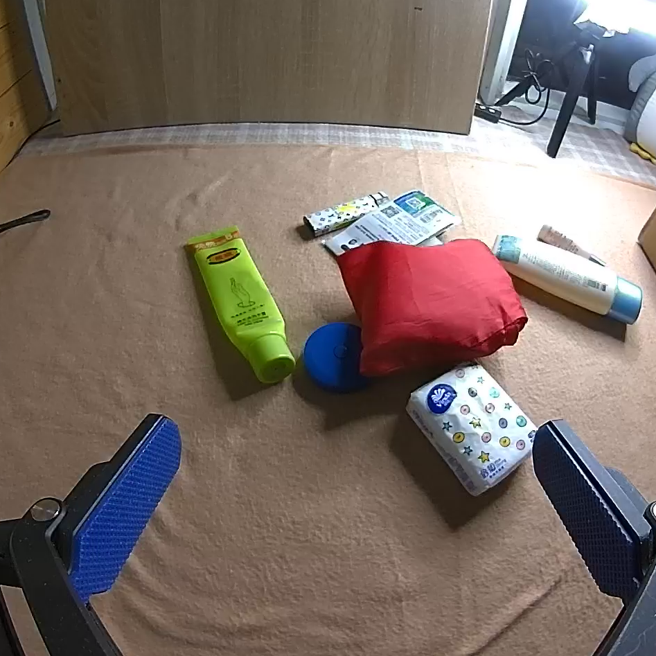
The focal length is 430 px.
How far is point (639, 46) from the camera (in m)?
0.481
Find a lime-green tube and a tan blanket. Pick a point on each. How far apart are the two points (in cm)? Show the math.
Lime-green tube: pixel (242, 300), depth ≈ 30.4 cm
Tan blanket: pixel (314, 566), depth ≈ 20.5 cm
Difference across the image ≈ 16.2 cm
Depth difference = 30.4 - 20.5 = 9.9 cm
Total distance = sqrt(difference across the image^2 + depth difference^2) = sqrt(16.2^2 + 9.9^2) = 19.0 cm
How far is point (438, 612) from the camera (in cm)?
18.9
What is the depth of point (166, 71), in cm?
43.6
